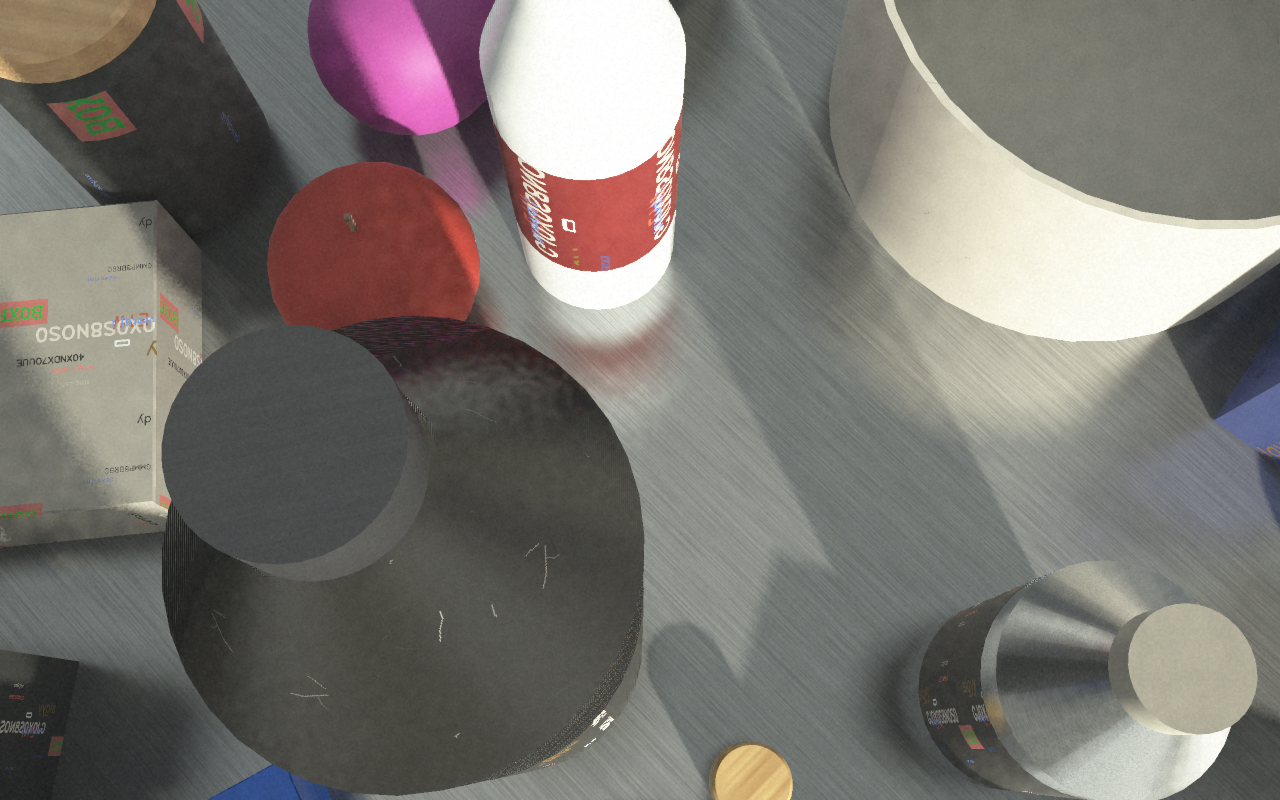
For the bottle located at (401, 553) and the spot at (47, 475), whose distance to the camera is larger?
the spot at (47, 475)

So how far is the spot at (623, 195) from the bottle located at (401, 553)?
0.240 meters

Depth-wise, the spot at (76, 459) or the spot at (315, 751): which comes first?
the spot at (315, 751)

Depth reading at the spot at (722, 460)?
0.469 meters

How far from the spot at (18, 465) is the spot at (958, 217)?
0.329 meters

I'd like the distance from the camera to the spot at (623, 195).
0.390 meters

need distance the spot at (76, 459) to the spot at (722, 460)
0.227 meters

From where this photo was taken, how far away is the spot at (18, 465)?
0.419 meters

